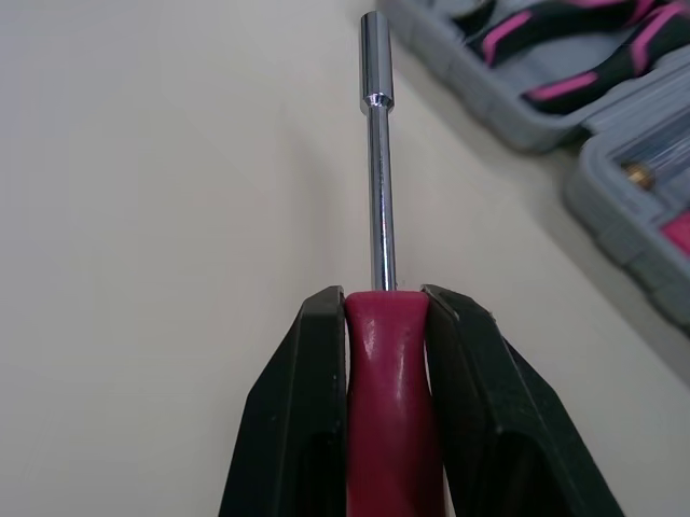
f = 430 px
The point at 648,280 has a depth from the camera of 14.0 centimeters.
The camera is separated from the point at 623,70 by 17.0 centimeters.
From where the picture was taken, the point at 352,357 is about 8.4 centimeters away.
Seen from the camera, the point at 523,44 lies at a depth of 17.9 centimeters.
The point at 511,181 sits 16.4 centimeters from the camera.
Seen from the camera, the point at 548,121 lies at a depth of 15.6 centimeters.
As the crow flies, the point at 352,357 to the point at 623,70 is 16.9 centimeters.
